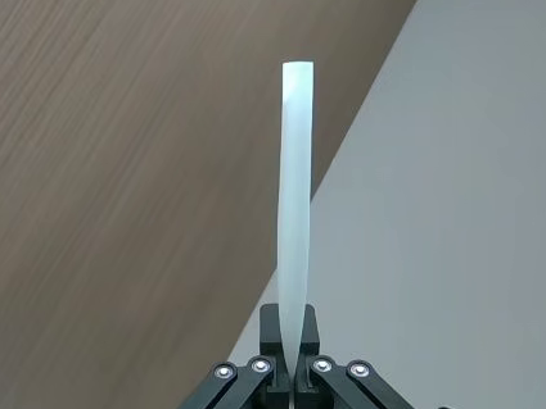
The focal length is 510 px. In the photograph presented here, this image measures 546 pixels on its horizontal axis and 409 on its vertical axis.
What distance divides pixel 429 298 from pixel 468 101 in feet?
1.086

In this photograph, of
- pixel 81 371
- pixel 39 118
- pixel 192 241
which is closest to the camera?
pixel 39 118

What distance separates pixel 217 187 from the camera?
58.8 cm

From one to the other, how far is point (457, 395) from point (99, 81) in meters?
0.642

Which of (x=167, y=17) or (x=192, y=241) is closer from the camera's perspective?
(x=167, y=17)

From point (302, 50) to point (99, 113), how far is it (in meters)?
0.318

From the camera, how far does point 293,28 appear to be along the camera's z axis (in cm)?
59.0

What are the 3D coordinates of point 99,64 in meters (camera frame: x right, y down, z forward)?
(-0.128, -0.103, 0.372)

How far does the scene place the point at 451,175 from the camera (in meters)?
0.813

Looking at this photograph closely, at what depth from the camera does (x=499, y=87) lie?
83.0 centimetres

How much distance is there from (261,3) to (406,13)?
19.19 inches

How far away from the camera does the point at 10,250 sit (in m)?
0.370

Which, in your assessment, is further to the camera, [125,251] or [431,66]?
[431,66]

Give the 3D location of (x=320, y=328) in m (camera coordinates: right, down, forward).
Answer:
(0.076, 0.200, 0.811)

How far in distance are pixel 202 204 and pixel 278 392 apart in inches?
17.15

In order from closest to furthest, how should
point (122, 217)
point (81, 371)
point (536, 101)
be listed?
point (122, 217) → point (81, 371) → point (536, 101)

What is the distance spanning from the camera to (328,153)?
85.2cm

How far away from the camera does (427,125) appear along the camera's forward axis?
2.788 feet

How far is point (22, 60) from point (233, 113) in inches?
10.33

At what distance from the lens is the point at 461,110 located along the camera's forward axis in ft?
2.749

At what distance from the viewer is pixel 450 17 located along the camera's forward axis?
892 mm

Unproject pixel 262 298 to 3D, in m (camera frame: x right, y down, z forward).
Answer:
(-0.018, 0.159, 0.856)

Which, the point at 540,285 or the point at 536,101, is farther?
the point at 536,101
